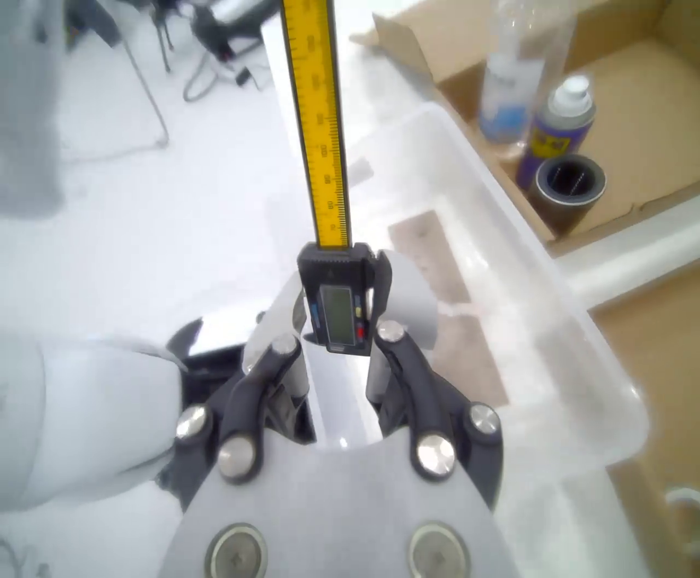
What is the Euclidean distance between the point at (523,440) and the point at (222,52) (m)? approximately 2.903m
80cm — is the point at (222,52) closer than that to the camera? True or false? false
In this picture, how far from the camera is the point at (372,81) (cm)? approximately 41.1cm
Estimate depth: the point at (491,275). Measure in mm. approximately 264mm
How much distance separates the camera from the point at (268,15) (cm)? approximately 197.4cm
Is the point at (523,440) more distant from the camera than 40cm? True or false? false
